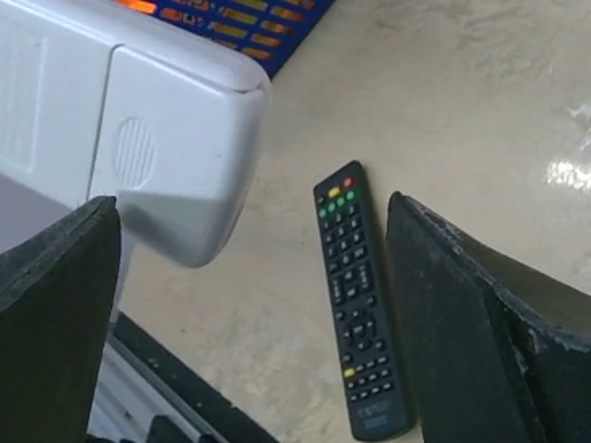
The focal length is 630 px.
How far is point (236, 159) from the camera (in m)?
0.137
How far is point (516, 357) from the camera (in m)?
0.074
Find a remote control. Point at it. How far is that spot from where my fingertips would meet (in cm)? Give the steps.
Where the fingertips would meet: at (250, 211), depth ≈ 14.9 cm
Remote control: at (381, 410), depth ≈ 37.4 cm
Forward = object depth - fingertip depth = 37.4 - 14.9 = 22.5 cm
Right of the fingertips ≈ 7.6 cm
Down from the fingertips ≈ 14.6 cm
Distance = √(forward² + right² + down²) = √(22.5² + 7.6² + 14.6²) = 27.9 cm
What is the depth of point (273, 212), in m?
0.541
